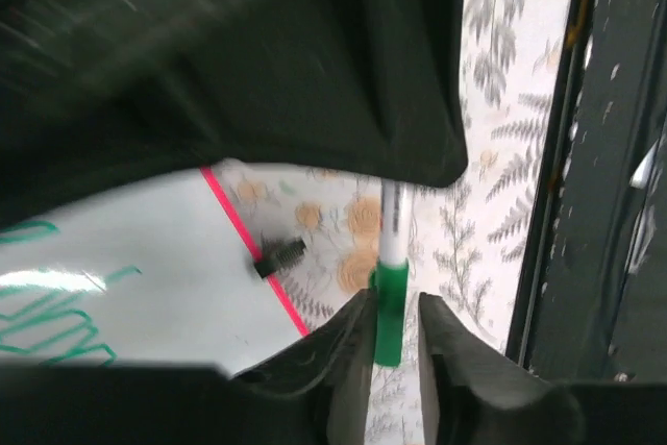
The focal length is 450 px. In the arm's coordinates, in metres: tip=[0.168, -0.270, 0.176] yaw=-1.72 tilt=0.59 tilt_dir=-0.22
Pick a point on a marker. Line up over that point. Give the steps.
Marker: pixel (389, 279)
Spot straight below the gripper: (392, 304)
Offset right in the picture ≈ -0.001 m
Offset up in the picture ≈ 0.010 m
Picture right, in the arm's axes = (cos(yaw), sin(yaw)) = (cos(-1.72), sin(-1.72)) = (-0.149, -0.989)
Picture up, in the arm's axes = (-sin(yaw), cos(yaw)) = (0.989, -0.149)
Move = offset right × picture right + offset up × picture up = -0.001 × (-0.149, -0.989) + 0.010 × (0.989, -0.149) = (0.010, -0.001) m
Goal = tip + move = (0.168, -0.270) + (0.010, -0.001) = (0.178, -0.271) m
Distance to move = √(0.010² + (-0.001)²) = 0.010 m
Lined up already (within 0.02 m)? 0.010 < 0.02, so yes
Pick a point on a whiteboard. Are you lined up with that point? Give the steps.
Whiteboard: pixel (116, 282)
Spot straight below the gripper: (392, 304)
Offset right in the picture ≈ -0.140 m
Offset up in the picture ≈ -0.022 m (as if seen from straight overhead; perspective puts the point's pixel above the landing spot)
Picture right, in the arm's axes = (cos(yaw), sin(yaw)) = (cos(-1.72), sin(-1.72)) = (-0.149, -0.989)
Picture up, in the arm's axes = (-sin(yaw), cos(yaw)) = (0.989, -0.149)
Move = offset right × picture right + offset up × picture up = -0.140 × (-0.149, -0.989) + (-0.022) × (0.989, -0.149) = (-0.001, 0.142) m
Goal = tip + move = (0.168, -0.270) + (-0.001, 0.142) = (0.167, -0.128) m
Distance to move = √((-0.001)² + 0.142²) = 0.142 m
Lined up (within 0.02 m)? 0.142 ≥ 0.02, so no
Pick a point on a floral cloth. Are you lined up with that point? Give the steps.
Floral cloth: pixel (318, 204)
Spot straight below the gripper: (392, 304)
Offset right in the picture ≈ -0.045 m
Offset up in the picture ≈ 0.002 m
Picture right, in the arm's axes = (cos(yaw), sin(yaw)) = (cos(-1.72), sin(-1.72)) = (-0.149, -0.989)
Picture up, in the arm's axes = (-sin(yaw), cos(yaw)) = (0.989, -0.149)
Move = offset right × picture right + offset up × picture up = -0.045 × (-0.149, -0.989) + 0.002 × (0.989, -0.149) = (0.009, 0.044) m
Goal = tip + move = (0.168, -0.270) + (0.009, 0.044) = (0.177, -0.226) m
Distance to move = √(0.009² + 0.044²) = 0.045 m
Lined up (within 0.02 m)? 0.045 ≥ 0.02, so no
